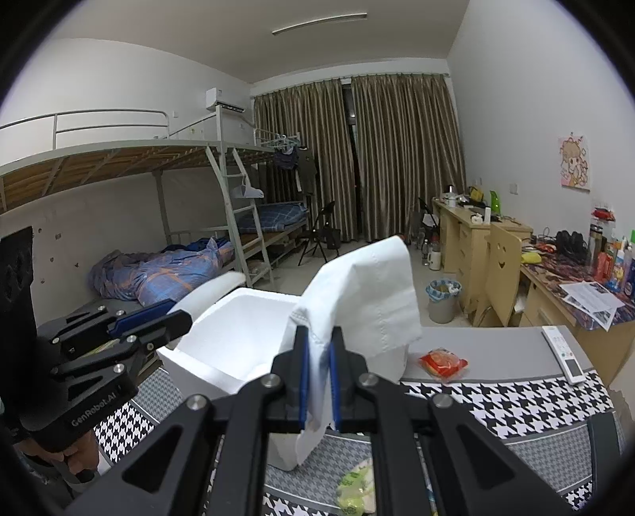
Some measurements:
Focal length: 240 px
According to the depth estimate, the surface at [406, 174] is 3.241 m from the camera.
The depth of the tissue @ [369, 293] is 0.139 m.
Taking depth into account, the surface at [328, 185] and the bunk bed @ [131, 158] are 2.874 m apart.
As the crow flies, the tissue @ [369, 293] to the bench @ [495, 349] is 0.418 m.
